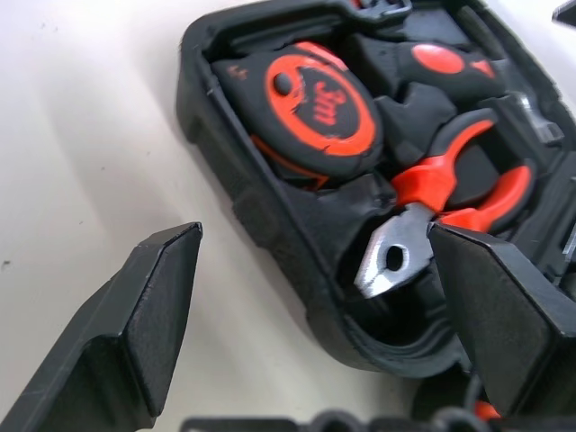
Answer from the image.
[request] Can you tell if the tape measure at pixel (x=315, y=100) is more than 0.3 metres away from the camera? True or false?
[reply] false
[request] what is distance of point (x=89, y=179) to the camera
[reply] 0.116 metres
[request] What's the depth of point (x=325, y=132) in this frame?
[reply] 0.126 metres
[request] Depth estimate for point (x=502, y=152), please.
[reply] 0.183 metres
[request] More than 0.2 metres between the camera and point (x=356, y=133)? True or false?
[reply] false
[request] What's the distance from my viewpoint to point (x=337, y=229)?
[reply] 0.118 metres
